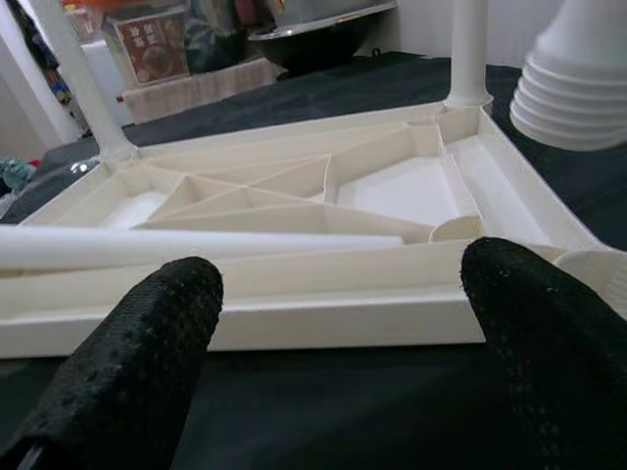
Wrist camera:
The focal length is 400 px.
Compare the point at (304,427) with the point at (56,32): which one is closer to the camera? the point at (304,427)
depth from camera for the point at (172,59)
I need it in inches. 45.3 inches
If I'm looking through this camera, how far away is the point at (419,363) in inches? 8.0 inches
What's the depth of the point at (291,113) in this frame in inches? 25.1 inches
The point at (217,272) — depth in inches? 4.0 inches
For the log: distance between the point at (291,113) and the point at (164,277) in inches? 23.3 inches
